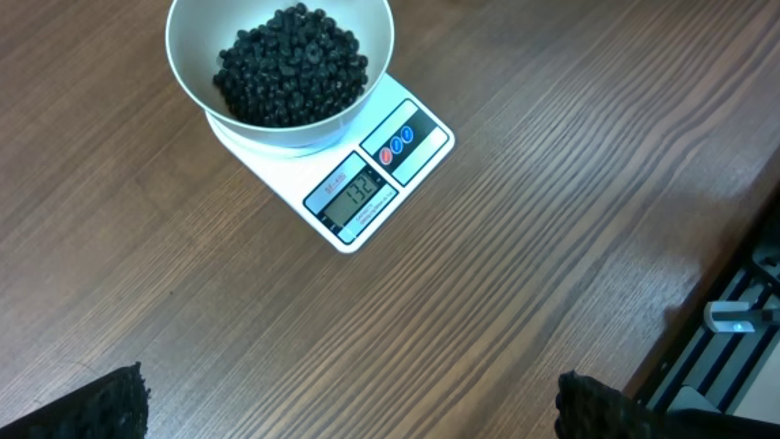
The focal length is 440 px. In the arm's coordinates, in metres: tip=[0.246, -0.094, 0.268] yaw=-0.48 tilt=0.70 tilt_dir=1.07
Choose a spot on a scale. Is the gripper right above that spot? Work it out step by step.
Scale: pixel (374, 169)
Going straight down, the gripper lands at: (353, 357)
Gap right in the picture ≈ 0.015 m
Gap up in the picture ≈ 0.160 m
Picture right, in the arm's axes = (cos(yaw), sin(yaw)) = (cos(-0.48), sin(-0.48)) = (0.887, -0.462)
Picture up, in the arm's axes = (-sin(yaw), cos(yaw)) = (0.462, 0.887)
Move = gap right * picture right + gap up * picture up = 0.015 * (0.887, -0.462) + 0.160 * (0.462, 0.887) = (0.087, 0.135) m
Target = tip + move = (0.246, -0.094) + (0.087, 0.135) = (0.333, 0.041) m
Length of the move = sqrt(0.087^2 + 0.135^2) = 0.161 m
Lined up (within 0.02 m)? 0.161 >= 0.02, so no
